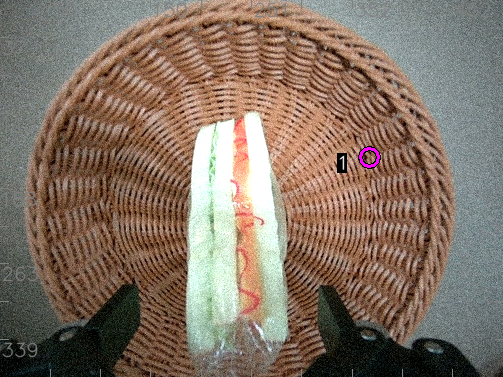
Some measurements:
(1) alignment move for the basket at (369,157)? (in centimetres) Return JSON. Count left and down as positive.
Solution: {"left_cm": -10.3, "down_cm": -6.7}
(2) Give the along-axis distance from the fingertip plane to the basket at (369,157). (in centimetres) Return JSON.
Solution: {"result_cm": 8.5}
